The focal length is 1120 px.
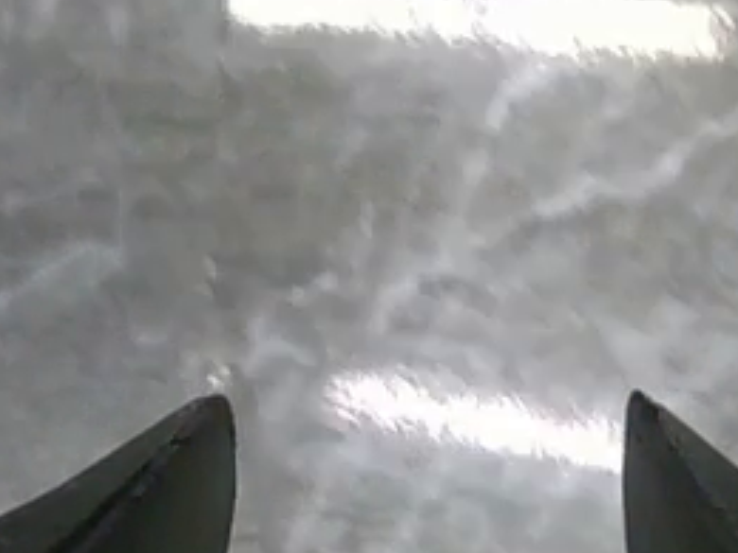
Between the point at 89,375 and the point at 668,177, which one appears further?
the point at 89,375

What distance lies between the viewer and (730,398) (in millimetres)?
283

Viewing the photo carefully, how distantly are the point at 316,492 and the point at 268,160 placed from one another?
0.336ft

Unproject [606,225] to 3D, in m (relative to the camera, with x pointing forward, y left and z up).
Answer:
(0.292, -0.063, 0.014)

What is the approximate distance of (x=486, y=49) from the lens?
30.1 cm

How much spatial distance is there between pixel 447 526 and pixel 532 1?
15.1cm

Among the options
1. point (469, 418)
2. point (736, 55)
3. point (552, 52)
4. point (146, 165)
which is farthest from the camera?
point (146, 165)

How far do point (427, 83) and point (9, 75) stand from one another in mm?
151

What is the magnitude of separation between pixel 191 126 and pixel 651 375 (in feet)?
0.519

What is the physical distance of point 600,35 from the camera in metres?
0.286

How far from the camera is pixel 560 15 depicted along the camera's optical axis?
0.290m

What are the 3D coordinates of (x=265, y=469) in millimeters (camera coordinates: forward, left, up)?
(353, 32, -60)

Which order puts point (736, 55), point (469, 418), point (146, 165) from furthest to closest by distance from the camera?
1. point (146, 165)
2. point (469, 418)
3. point (736, 55)

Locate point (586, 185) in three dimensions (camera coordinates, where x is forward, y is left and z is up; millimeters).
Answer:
(293, -58, 24)

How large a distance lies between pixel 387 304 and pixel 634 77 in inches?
3.78

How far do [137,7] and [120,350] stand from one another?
110 millimetres

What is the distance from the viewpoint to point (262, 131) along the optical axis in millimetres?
337

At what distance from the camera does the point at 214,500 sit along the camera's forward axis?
5.49 inches

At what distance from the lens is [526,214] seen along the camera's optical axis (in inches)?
11.89

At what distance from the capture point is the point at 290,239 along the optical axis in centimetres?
33.8

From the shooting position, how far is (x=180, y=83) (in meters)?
0.348

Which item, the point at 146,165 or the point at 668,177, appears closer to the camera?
the point at 668,177

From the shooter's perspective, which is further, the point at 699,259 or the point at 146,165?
the point at 146,165
